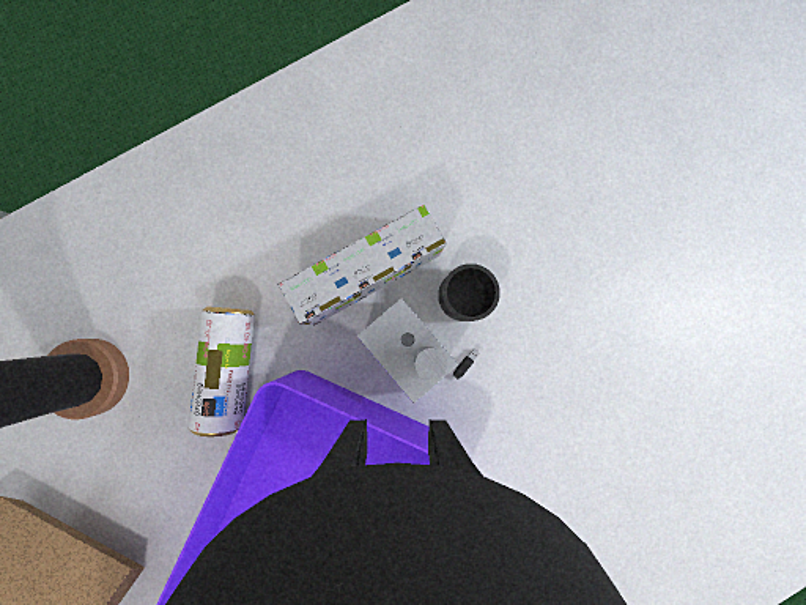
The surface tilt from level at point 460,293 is 0°.
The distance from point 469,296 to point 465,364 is 3.2 in.
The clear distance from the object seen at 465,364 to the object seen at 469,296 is 1.3 in.
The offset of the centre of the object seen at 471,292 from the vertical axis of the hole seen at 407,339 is 3.3 in.
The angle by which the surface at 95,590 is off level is 34°.
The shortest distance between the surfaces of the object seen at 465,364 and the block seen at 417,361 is 0.6 in.
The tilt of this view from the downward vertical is 4°.
